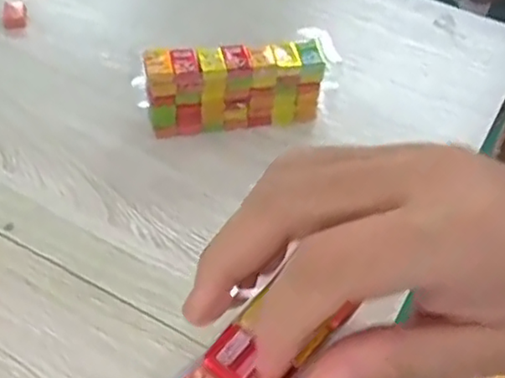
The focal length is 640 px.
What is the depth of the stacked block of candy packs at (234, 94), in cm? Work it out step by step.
Edge pixels: (146, 90), (322, 79)
True size ≈ 12.5 cm
Apparent size = sqrt((322 - 146)^2 + (90 - 79)^2) = 176 px
Depth = focal length * true size / apparent size = 640 * 12.5 / 176 = 45.5 cm
